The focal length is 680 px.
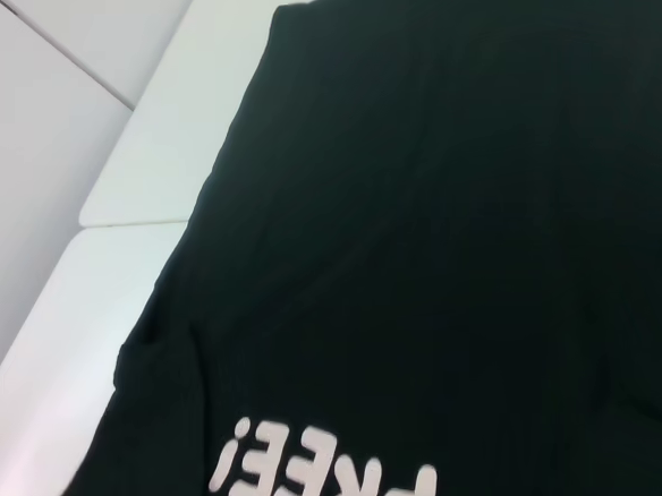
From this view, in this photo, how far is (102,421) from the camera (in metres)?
0.57

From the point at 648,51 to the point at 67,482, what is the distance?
530 millimetres

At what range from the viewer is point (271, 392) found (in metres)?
0.47

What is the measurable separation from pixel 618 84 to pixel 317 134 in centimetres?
25.2

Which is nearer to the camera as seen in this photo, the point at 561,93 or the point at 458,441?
the point at 458,441

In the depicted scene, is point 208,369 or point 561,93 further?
point 208,369

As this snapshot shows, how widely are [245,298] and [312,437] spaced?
146mm

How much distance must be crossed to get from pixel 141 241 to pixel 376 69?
29.6 cm

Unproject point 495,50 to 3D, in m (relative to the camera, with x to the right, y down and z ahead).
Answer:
(0.120, -0.144, 0.504)

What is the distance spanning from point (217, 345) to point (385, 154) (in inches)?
7.71

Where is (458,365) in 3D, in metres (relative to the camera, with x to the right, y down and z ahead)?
(0.072, 0.066, 0.387)

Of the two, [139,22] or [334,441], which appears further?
[139,22]

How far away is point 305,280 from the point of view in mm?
504

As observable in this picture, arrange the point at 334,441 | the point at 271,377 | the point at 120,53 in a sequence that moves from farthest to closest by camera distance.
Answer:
the point at 120,53
the point at 271,377
the point at 334,441

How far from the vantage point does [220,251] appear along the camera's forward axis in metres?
0.59

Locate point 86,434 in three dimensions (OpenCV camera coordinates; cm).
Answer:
(-20.5, 15.7, 58.0)

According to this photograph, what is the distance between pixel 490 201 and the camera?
43.4cm

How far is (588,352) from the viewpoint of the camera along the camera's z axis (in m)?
0.34

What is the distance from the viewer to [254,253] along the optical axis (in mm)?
562

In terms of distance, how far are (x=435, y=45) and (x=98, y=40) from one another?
0.49m

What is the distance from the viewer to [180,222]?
67.1 cm

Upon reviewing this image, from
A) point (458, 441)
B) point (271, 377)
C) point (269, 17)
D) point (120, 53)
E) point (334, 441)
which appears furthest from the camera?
point (120, 53)

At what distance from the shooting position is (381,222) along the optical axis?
1.596ft
